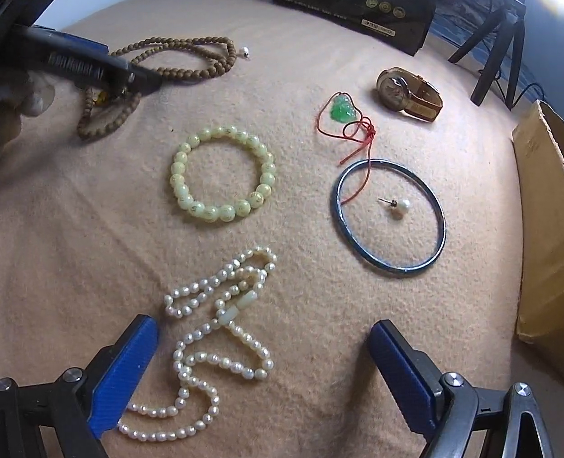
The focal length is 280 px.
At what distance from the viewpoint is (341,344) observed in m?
0.108

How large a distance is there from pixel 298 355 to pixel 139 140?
5.86 inches

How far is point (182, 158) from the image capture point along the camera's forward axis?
141 mm

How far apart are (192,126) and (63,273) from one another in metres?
0.114

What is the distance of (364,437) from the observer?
0.088 meters

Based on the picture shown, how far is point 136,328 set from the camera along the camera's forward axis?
3.47 inches

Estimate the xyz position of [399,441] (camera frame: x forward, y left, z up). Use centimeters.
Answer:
(8.7, -5.4, -9.2)

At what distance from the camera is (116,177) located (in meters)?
0.135

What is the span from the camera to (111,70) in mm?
113

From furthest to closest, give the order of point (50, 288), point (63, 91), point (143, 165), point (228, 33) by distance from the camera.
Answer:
point (228, 33), point (63, 91), point (143, 165), point (50, 288)

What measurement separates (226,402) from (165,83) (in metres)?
0.212

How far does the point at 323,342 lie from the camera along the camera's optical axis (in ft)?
0.352

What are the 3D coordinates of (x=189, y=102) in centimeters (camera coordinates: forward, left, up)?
(17.1, 6.2, 8.8)

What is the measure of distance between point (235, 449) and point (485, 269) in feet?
0.535

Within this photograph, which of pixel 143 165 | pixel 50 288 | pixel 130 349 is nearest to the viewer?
pixel 130 349

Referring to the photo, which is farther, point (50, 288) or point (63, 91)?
point (63, 91)

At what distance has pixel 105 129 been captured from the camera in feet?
0.501

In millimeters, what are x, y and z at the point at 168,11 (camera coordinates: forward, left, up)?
(278, 151, 308)

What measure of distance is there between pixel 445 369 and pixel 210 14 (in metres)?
0.418

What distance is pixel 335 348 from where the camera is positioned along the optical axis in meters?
0.106

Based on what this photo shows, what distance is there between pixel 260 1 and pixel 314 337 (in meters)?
0.454

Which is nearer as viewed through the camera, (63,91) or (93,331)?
(93,331)

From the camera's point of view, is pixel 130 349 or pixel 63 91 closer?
pixel 130 349
